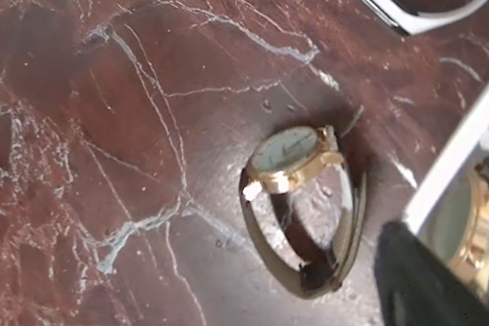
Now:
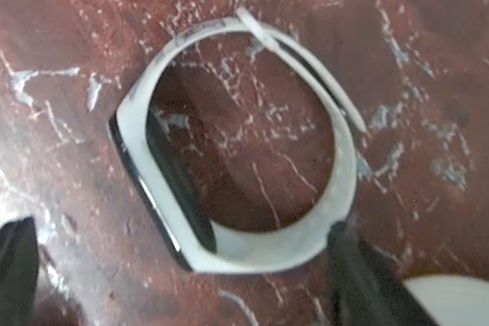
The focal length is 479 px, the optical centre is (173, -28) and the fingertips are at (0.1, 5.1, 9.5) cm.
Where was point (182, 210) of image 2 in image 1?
[391, 2]
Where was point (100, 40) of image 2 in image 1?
out of view
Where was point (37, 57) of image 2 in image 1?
out of view
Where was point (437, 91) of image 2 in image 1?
out of view
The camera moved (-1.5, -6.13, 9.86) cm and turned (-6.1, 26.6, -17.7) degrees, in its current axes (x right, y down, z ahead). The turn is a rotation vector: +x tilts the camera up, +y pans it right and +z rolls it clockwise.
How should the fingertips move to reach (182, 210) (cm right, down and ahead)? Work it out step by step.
Same point in image 1: (391, 2)
Lens distortion: small
Corrected for the turn = (391, 2) rotated by (6.1, -26.6, 17.7) degrees = (148, -23)
Disparity in y = -23 − 210 = -233 px
Pixels from centre = -23 − (-28) = 5 px
Depth = (focal length × move down − pixels from centre × move ahead) / disparity = (479 × (-6.13) − 5 × 9.86) / (-233) = (-2936.27 − 49.3) / (-233) = -2985.57 / (-233) = 12.8 cm
Right of the camera ≈ 0.3 cm
Down from the camera ≈ 5.9 cm
From the fingertips = (right, down, depth) − fingertips = (0.3, 5.9, 12.8) − (0.1, 5.1, 9.5) = (0.2, 0.8, 3.3) cm
Between the fingers? no
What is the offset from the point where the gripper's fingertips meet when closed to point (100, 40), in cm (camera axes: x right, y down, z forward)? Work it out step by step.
Same point in image 1: out of view, so can't triangulate
Depth ≈ 14.4 cm
Right of the camera = (x − centre x) × depth / focal length = (100 − 173) × 14.4 / 479 = -2.2 cm
Down from the camera = (y − centre y) × depth / focal length = (40 − (-28)) × 14.4 / 479 = 2.0 cm
From the fingertips = (right, down, depth) − fingertips = (-2.2, 2.0, 14.4) − (0.1, 5.1, 9.5) = (-2.3, -3.1, 4.9) cm
Between the fingers? no
